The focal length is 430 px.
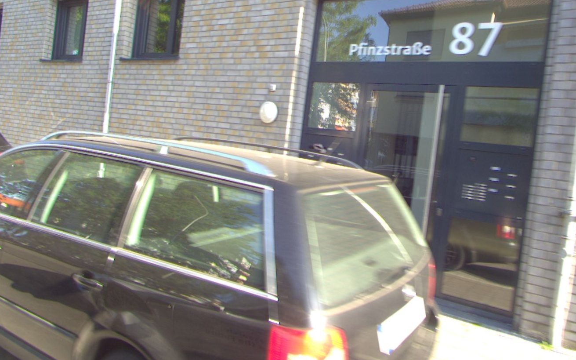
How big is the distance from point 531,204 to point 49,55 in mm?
9206

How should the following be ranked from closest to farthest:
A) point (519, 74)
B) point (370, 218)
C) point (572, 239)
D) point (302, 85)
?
point (370, 218) < point (572, 239) < point (519, 74) < point (302, 85)

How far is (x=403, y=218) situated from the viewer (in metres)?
2.47

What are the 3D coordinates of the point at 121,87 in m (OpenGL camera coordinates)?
(-2.82, 1.52, -7.57)

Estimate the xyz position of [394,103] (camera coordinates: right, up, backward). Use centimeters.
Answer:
(212, 146, -846)

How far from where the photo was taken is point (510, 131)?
5826 millimetres

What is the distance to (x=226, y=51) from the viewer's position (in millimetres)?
6227

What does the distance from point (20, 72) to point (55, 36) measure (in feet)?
3.79

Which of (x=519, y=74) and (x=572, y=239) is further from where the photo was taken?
(x=519, y=74)

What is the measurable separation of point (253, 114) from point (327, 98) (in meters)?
1.26

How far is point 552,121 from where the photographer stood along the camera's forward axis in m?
3.85

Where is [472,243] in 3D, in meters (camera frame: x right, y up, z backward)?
(2.69, -0.89, -6.16)

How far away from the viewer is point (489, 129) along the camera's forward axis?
6.00 meters

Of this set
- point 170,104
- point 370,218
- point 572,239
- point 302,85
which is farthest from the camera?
point 170,104

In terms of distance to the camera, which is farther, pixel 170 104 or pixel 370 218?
pixel 170 104

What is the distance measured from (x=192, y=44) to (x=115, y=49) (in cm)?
183

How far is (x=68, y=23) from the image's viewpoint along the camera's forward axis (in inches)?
366

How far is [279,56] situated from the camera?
5673 millimetres

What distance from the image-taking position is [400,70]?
4953 mm

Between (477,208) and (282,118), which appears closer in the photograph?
(477,208)

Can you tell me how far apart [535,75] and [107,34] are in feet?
22.6

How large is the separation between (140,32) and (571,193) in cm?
697

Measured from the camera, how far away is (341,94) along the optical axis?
269 inches
